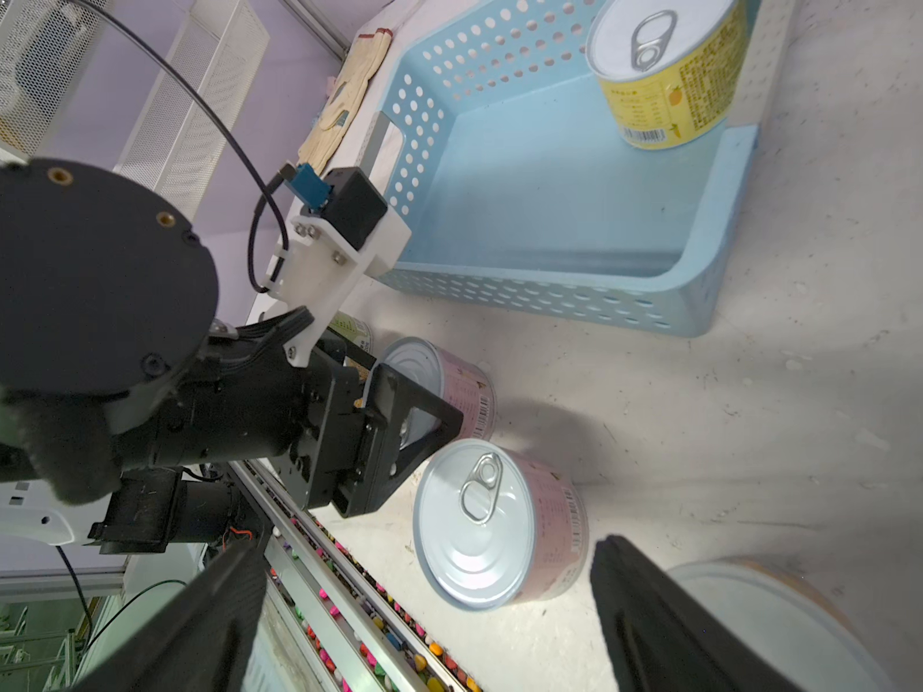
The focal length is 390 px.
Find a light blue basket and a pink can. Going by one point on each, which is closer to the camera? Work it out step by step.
Light blue basket: pixel (558, 222), depth ~ 28.8 cm
Pink can: pixel (501, 522), depth ~ 18.8 cm
Comparison: 18.8 < 28.8
Closer: pink can
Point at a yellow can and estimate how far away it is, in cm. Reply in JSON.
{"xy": [666, 49], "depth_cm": 20.2}
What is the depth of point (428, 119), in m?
0.394
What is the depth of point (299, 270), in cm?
19.0
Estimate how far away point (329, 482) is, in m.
0.180
